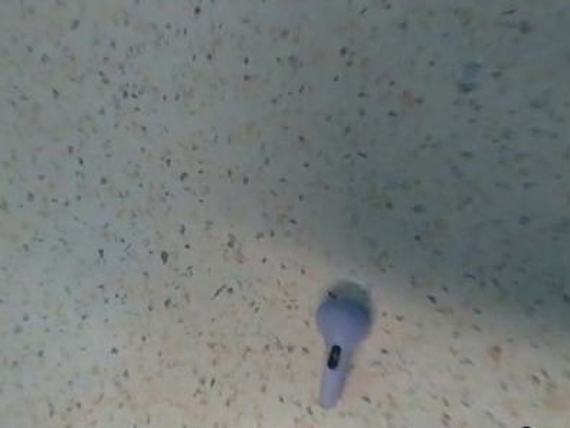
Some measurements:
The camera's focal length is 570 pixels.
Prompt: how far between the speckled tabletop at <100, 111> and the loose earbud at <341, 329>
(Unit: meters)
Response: approx. 0.124 m

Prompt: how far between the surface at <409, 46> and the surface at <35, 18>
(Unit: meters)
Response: approx. 0.153 m

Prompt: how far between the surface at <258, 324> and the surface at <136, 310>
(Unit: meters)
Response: approx. 0.049 m

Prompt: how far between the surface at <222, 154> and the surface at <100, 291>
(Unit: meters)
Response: approx. 0.070 m

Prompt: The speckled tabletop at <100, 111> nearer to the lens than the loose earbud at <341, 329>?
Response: nope

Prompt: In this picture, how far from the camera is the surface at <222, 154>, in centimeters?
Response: approx. 19.5 cm

